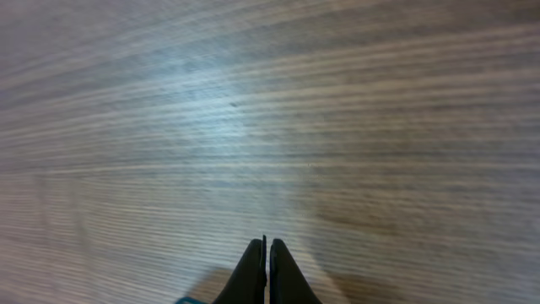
nearest pick (the spot at (176, 92), the spot at (447, 192)) - the spot at (447, 192)
the spot at (175, 279) depth estimate - 0.14 meters
lens-to-spot at (316, 275) distance - 0.11 meters
the spot at (429, 274) camera range - 0.10 meters
est. distance the spot at (403, 203) to the spot at (176, 92) - 0.11 meters
measured depth of the spot at (403, 203) - 0.10 meters
the spot at (188, 263) camera distance - 0.14 meters
